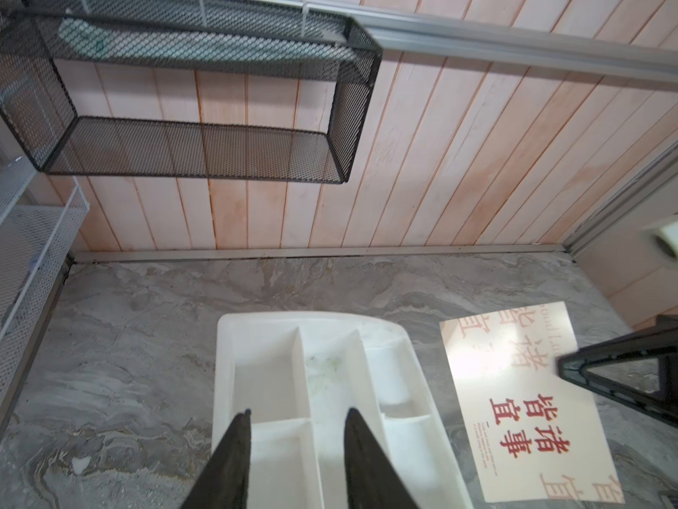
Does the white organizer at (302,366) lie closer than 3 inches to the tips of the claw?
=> No
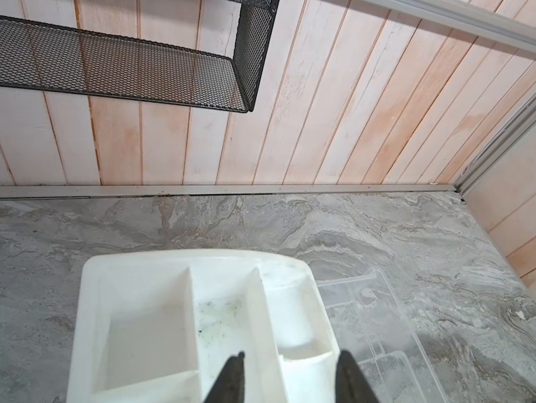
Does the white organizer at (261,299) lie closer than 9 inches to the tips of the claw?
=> Yes
